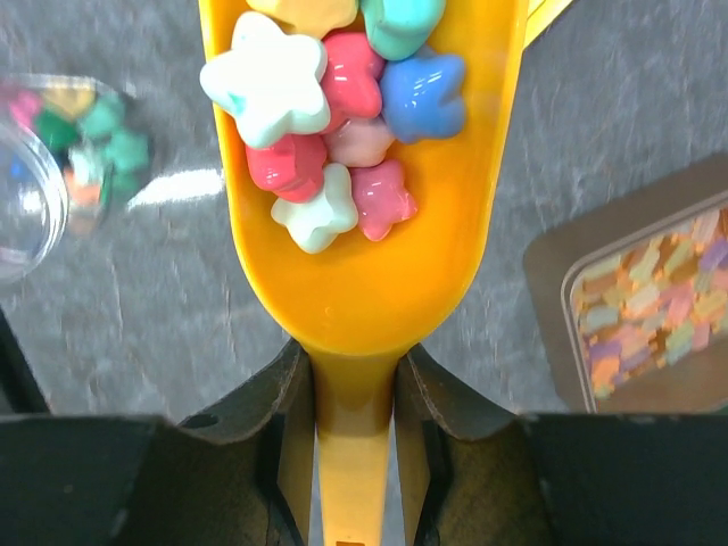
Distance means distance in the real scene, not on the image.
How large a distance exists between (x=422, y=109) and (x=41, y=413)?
0.37 meters

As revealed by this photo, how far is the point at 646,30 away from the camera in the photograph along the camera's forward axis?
286 millimetres

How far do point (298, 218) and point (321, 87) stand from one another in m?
0.03

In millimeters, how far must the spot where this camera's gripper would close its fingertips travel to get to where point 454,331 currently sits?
222

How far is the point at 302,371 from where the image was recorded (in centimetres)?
10.6

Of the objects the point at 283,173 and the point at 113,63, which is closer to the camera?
the point at 283,173

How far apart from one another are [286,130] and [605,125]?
295mm

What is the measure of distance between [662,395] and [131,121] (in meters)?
0.46

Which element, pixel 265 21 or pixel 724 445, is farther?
pixel 265 21

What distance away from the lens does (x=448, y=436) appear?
0.06m

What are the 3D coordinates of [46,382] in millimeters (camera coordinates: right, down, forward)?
(-225, 77, 313)

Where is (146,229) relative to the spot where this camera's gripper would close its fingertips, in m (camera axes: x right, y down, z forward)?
(-0.136, -0.049, 0.133)

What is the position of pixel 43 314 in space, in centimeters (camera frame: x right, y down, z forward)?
(-21.2, 2.7, 29.3)

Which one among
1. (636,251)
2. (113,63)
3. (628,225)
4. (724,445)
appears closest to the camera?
(724,445)

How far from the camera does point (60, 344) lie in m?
0.30

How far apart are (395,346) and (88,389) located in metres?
0.30

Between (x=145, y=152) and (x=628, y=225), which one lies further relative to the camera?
(x=628, y=225)

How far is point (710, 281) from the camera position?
0.37 metres

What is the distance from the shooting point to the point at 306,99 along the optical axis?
8.7 centimetres

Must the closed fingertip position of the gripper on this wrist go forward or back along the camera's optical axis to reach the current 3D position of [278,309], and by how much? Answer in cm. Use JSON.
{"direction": "back", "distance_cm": 3.7}

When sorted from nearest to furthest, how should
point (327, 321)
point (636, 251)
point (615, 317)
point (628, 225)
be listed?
point (327, 321) → point (628, 225) → point (636, 251) → point (615, 317)

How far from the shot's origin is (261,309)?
1.047 ft

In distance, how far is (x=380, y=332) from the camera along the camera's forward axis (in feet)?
0.38

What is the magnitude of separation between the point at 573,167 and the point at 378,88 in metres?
0.26

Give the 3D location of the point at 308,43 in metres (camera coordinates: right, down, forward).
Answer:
(-0.010, -0.045, 0.086)

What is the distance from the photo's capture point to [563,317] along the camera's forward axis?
0.31m

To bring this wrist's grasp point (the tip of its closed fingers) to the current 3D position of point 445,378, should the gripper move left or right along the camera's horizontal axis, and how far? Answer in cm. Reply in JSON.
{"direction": "right", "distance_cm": 2.1}
